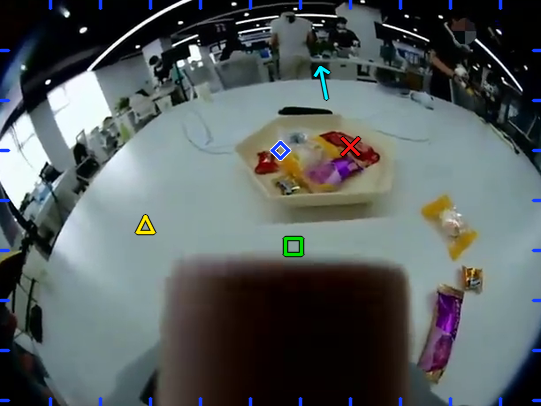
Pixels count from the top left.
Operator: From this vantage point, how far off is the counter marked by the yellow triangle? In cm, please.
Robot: 21.9 cm
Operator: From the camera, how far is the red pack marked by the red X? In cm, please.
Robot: 23.8 cm
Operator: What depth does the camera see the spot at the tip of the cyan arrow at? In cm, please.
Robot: 213.0 cm
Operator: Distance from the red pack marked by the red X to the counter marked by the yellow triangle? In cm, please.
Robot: 30.7 cm
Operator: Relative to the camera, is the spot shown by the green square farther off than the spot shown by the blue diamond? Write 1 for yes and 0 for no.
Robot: 0
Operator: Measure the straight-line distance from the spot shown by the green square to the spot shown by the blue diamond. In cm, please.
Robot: 13.8 cm
